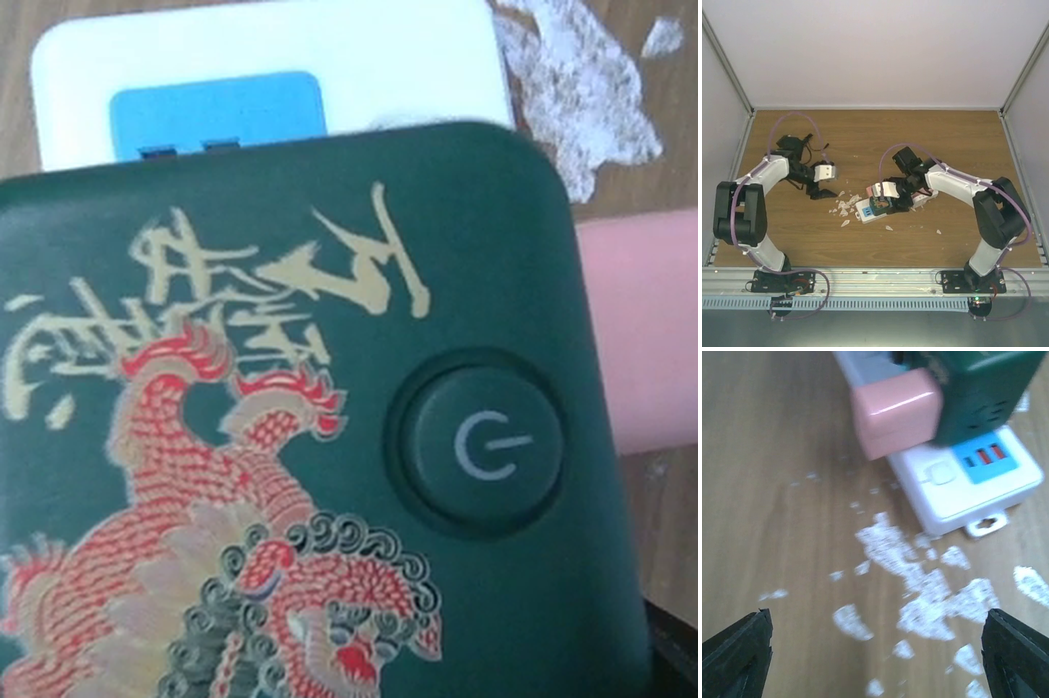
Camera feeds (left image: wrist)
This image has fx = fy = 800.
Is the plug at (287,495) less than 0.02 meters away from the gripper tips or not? nope
